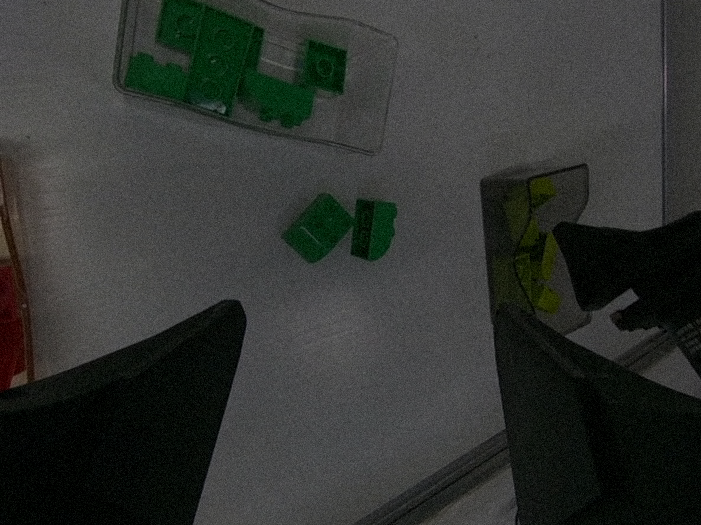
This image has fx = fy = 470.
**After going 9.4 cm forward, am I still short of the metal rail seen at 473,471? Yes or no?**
no

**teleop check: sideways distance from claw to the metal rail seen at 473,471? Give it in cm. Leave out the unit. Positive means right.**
+11.1

